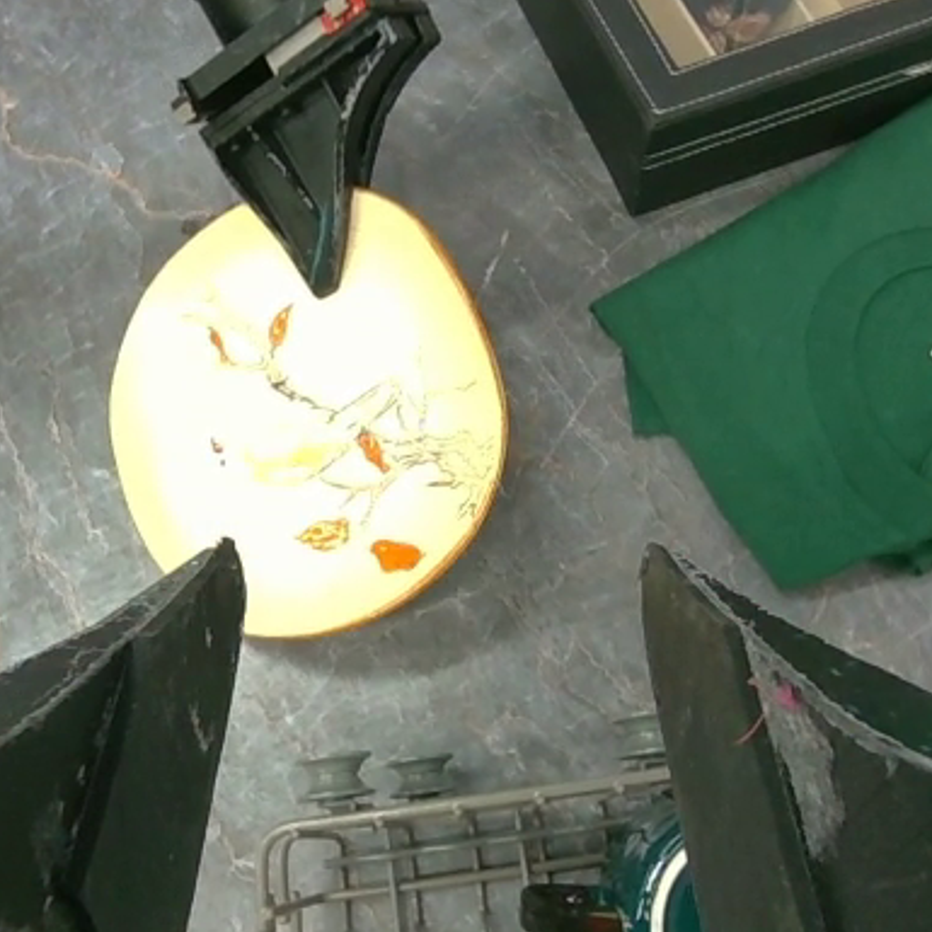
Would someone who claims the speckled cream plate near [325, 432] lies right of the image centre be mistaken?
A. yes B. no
A.
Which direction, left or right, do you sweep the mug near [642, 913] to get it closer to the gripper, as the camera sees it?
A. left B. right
A.
